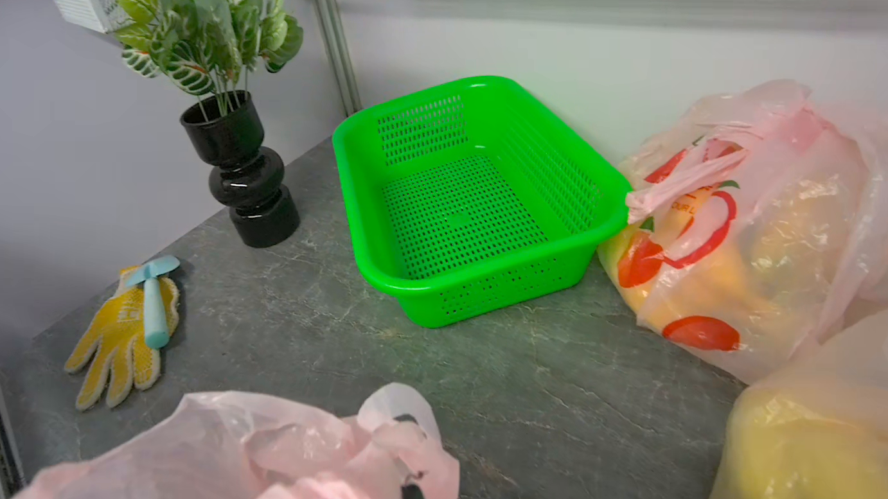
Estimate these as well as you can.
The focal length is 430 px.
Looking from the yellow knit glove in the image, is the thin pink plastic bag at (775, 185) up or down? Up.
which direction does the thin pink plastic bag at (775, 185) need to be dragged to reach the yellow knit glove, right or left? Left.
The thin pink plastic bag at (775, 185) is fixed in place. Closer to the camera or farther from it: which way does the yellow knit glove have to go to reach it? Closer.
